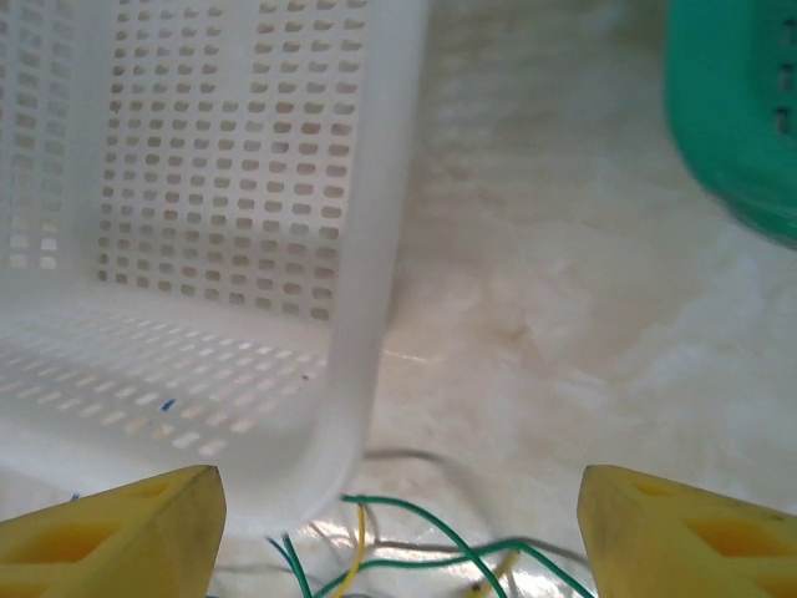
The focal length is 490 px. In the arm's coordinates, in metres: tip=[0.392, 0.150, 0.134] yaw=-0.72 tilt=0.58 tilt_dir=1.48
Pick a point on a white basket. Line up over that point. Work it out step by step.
White basket: at (192, 211)
Spot straight below the gripper: (504, 390)
Offset right in the image: about -0.157 m
Offset up in the image: about 0.087 m
Image right, in the arm's axes = (cos(yaw), sin(yaw)) = (cos(-0.72), sin(-0.72)) = (0.752, -0.659)
Image up, in the arm's axes = (-sin(yaw), cos(yaw)) = (0.659, 0.752)
Move = offset right * image right + offset up * image up = -0.157 * (0.752, -0.659) + 0.087 * (0.659, 0.752) = (-0.061, 0.169) m
Target = tip + move = (0.392, 0.150) + (-0.061, 0.169) = (0.331, 0.319) m
Length of the move = sqrt((-0.061)^2 + 0.169^2) = 0.180 m
Lined up to begin with (within 0.02 m)? 0.180 >= 0.02, so no
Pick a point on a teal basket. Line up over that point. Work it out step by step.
Teal basket: at (731, 49)
Spot straight below the gripper: (504, 390)
Offset right in the image: about 0.059 m
Offset up in the image: about 0.082 m
Image right, in the arm's axes = (cos(yaw), sin(yaw)) = (cos(-0.72), sin(-0.72)) = (0.752, -0.659)
Image up, in the arm's axes = (-sin(yaw), cos(yaw)) = (0.659, 0.752)
Move = offset right * image right + offset up * image up = 0.059 * (0.752, -0.659) + 0.082 * (0.659, 0.752) = (0.098, 0.023) m
Target = tip + move = (0.392, 0.150) + (0.098, 0.023) = (0.490, 0.173) m
Length of the move = sqrt(0.098^2 + 0.023^2) = 0.101 m
Lined up to begin with (within 0.02 m)? 0.101 >= 0.02, so no
